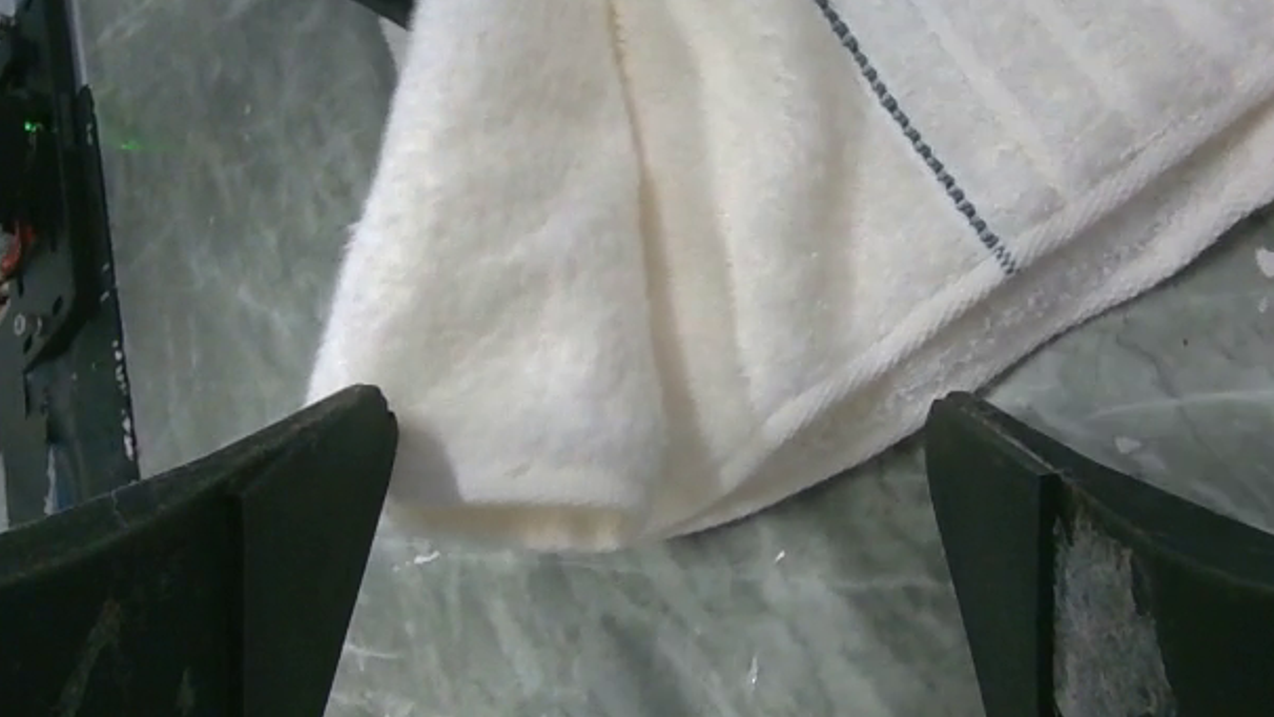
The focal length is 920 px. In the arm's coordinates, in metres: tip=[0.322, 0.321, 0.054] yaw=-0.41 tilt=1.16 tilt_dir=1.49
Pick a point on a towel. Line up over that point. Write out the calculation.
Towel: pixel (856, 85)
Spot straight below the gripper: (740, 417)
Error right in the picture ≈ 0.026 m
Error up in the picture ≈ 0.059 m
Picture right, in the arm's axes = (cos(yaw), sin(yaw)) = (cos(-0.41), sin(-0.41)) = (0.917, -0.399)
Picture up, in the arm's axes = (-sin(yaw), cos(yaw)) = (0.399, 0.917)
Move = error right · picture right + error up · picture up = 0.026 · (0.917, -0.399) + 0.059 · (0.399, 0.917) = (0.047, 0.044) m
Target = tip + move = (0.322, 0.321) + (0.047, 0.044) = (0.369, 0.365) m
Length of the move = √(0.047² + 0.044²) = 0.064 m
Already lined up (within 0.02 m)? 0.064 ≥ 0.02, so no
